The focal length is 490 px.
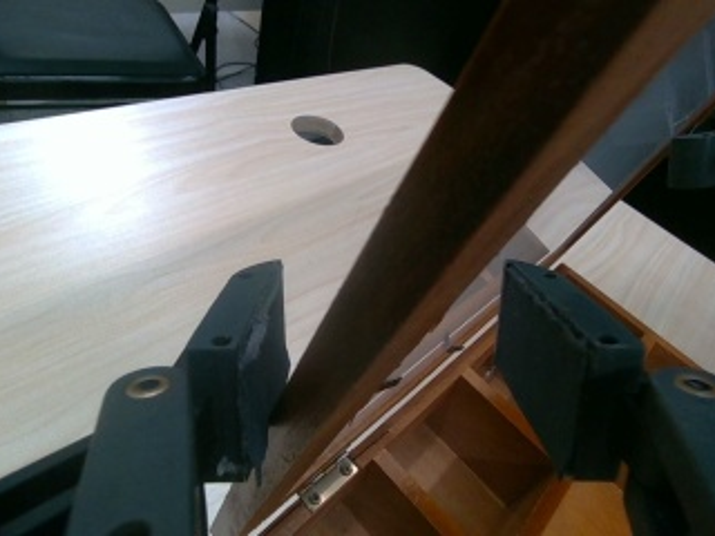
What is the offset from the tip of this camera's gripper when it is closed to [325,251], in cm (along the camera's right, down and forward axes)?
(-3.0, -1.9, 22.2)

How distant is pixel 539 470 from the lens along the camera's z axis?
0.229 metres

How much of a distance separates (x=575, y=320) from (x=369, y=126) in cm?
42.9

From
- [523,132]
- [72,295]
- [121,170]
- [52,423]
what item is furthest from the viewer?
[121,170]

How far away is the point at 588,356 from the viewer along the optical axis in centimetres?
6.9

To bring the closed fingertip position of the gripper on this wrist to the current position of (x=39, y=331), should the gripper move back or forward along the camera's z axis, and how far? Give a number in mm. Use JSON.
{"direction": "forward", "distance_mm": 121}

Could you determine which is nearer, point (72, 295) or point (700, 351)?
point (72, 295)

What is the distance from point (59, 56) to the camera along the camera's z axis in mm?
818

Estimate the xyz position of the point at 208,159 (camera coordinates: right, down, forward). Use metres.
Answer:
(-0.114, -0.083, 0.368)

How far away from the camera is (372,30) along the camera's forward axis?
128.3 cm

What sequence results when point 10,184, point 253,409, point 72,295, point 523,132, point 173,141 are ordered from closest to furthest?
point 523,132 → point 253,409 → point 72,295 → point 10,184 → point 173,141

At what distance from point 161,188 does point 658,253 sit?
446 millimetres

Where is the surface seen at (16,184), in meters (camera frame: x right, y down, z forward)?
(-0.213, -0.052, 0.296)

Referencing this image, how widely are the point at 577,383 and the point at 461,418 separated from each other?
0.189m

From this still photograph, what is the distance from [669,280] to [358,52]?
1104 mm

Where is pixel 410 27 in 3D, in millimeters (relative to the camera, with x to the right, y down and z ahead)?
(135, -620, 1252)

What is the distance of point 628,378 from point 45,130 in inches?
15.32

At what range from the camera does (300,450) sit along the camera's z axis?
0.081 metres

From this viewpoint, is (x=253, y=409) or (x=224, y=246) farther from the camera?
(x=224, y=246)

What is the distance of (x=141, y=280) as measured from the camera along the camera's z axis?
0.274 metres

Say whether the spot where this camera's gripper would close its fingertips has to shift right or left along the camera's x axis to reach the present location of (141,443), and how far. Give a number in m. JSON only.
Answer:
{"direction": "left", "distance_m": 0.031}

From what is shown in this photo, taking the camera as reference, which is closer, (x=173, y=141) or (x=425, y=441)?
(x=425, y=441)

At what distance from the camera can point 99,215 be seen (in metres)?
0.298

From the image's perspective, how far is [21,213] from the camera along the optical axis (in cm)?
28.1

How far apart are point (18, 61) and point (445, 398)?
2.975ft

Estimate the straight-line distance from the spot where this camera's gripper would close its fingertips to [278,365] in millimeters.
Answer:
34

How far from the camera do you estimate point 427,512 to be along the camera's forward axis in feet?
0.629
